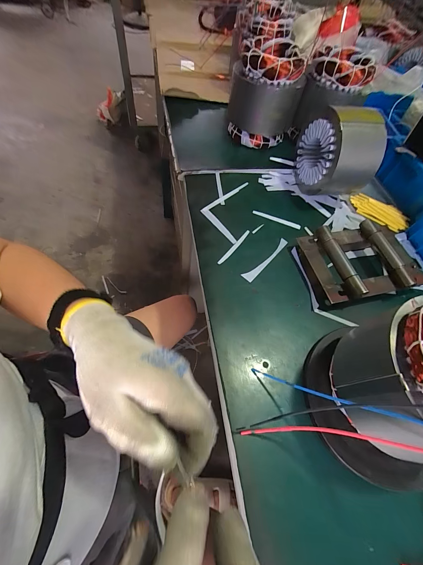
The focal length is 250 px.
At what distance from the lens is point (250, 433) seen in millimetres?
306

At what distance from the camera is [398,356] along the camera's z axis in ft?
0.765

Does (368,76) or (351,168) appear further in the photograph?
(368,76)

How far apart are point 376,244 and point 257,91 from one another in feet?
1.253

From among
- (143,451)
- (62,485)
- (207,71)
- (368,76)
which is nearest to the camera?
(143,451)

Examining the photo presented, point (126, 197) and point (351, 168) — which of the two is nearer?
point (351, 168)

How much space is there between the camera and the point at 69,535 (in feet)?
0.935

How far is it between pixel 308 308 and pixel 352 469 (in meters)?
0.213

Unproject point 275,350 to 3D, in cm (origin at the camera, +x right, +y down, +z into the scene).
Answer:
(9.5, 10.2, 37.4)

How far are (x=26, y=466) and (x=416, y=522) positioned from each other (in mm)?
419

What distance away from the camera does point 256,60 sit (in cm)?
46.6

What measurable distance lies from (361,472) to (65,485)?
1.140 ft

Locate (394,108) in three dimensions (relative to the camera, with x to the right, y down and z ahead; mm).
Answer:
(473, -450, 645)

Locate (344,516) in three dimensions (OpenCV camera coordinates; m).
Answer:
(0.151, 0.265, 0.282)

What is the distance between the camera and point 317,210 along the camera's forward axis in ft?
1.720

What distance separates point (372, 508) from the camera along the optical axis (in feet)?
0.941

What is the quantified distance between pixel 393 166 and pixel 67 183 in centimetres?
165.9

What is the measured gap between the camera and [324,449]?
30.8 centimetres

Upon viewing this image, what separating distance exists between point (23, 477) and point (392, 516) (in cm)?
38.9

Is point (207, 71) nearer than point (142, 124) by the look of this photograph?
Yes

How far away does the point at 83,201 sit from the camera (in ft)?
4.891

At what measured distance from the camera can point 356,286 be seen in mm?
379

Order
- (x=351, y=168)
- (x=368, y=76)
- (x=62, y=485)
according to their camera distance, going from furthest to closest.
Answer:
(x=368, y=76), (x=351, y=168), (x=62, y=485)
